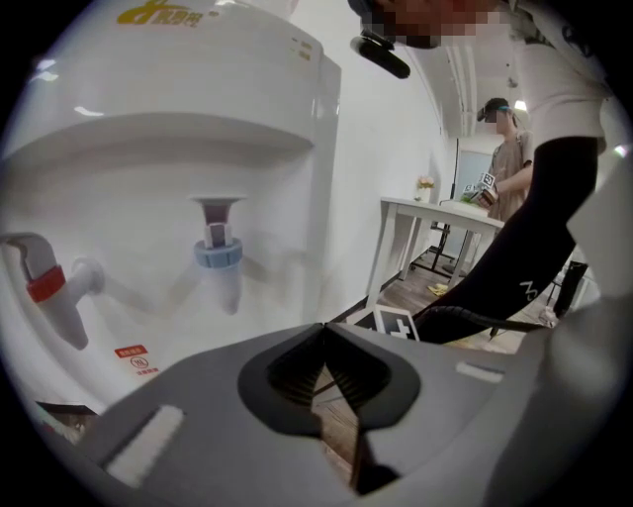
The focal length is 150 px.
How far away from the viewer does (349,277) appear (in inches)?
29.90

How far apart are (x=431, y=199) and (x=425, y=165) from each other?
29.56 inches

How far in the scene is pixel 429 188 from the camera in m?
1.087

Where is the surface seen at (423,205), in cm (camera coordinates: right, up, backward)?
(49.0, 21.5, -58.6)

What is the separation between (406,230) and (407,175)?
467 mm

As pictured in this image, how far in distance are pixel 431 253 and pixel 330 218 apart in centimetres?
281.3

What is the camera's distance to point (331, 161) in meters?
0.114

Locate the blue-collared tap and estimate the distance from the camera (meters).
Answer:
(219, 256), 0.066 meters

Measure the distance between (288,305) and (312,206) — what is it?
10.7cm

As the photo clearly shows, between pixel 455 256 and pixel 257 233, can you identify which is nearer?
pixel 257 233

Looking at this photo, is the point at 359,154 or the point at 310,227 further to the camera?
the point at 359,154

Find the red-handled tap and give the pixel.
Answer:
(45, 282)

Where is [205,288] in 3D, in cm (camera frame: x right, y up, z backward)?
(-9.4, -3.1, -10.5)

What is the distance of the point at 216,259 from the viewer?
0.066 meters

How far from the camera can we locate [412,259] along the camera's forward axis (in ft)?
5.675

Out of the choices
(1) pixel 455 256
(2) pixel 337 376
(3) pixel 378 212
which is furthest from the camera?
(1) pixel 455 256

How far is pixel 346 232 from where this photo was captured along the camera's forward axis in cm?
62.1

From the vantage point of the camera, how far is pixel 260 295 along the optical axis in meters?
0.141

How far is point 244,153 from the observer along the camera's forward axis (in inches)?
3.14
